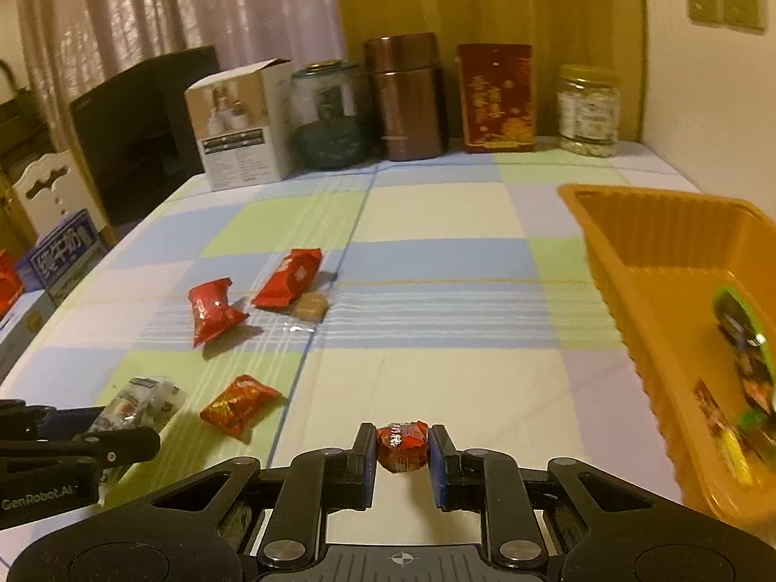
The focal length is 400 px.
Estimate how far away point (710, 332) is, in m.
0.231
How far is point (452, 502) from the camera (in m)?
0.090
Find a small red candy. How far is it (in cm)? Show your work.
Pixel: (401, 442)
Endpoints: (402, 424), (404, 471)
Size in the image = √((404 - 402)² + (471 - 424)²) = 47 px
Actual size ≈ 1.6 cm
Distance from the camera = focal length · actual size / size in the image = 400 · 1.6 / 47 = 13.6 cm
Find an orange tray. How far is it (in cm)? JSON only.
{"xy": [661, 250], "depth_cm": 28.4}
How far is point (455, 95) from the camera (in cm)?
54.7
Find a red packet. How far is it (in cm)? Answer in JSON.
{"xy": [293, 277], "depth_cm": 31.5}
